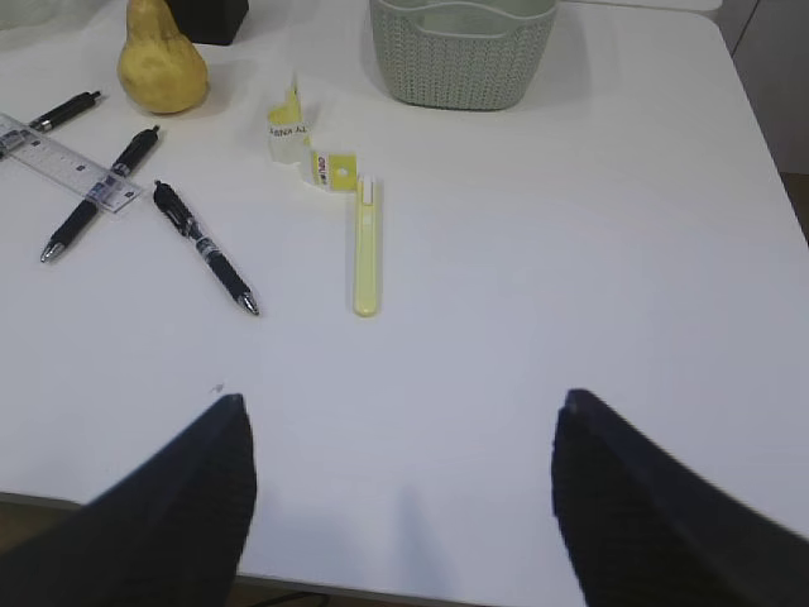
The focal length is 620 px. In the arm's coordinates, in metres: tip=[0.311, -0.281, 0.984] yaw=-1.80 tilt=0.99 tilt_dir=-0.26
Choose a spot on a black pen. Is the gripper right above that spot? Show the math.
Black pen: pixel (167, 201)
Spot straight below the gripper: (379, 572)
Error right in the image ≈ -0.151 m
Error up in the image ≈ 0.247 m
Image right, in the arm's axes = (cos(yaw), sin(yaw)) = (cos(-1.80), sin(-1.80)) = (-0.227, -0.974)
Image up, in the arm's axes = (-sin(yaw), cos(yaw)) = (0.974, -0.227)
Move = error right * image right + error up * image up = -0.151 * (-0.227, -0.974) + 0.247 * (0.974, -0.227) = (0.275, 0.091) m
Target = tip + move = (0.311, -0.281) + (0.275, 0.091) = (0.586, -0.190) m
Distance to move = sqrt(0.275^2 + 0.091^2) = 0.290 m
Lined up (within 0.02 m)? 0.290 >= 0.02, so no
